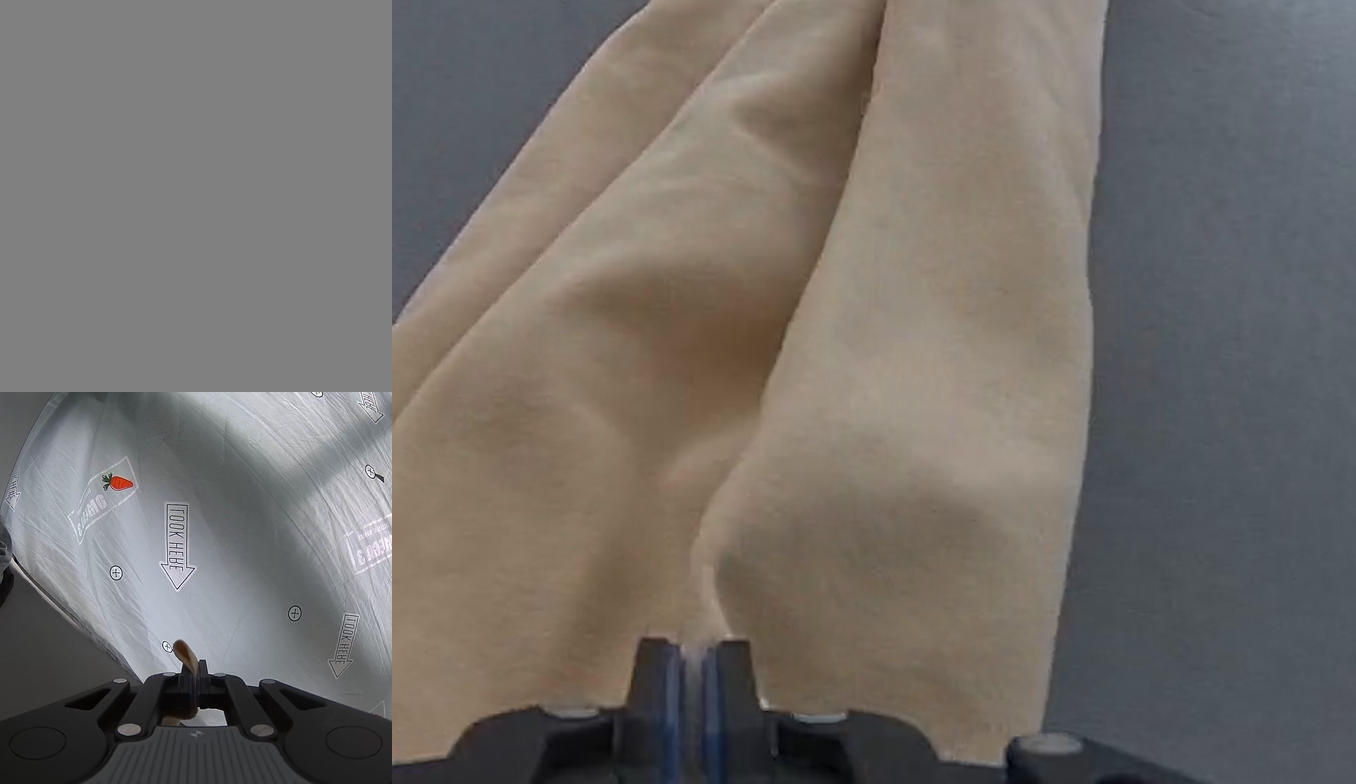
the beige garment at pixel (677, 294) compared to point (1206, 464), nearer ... the beige garment at pixel (677, 294)
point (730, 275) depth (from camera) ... 253 mm
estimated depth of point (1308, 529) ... 277 mm
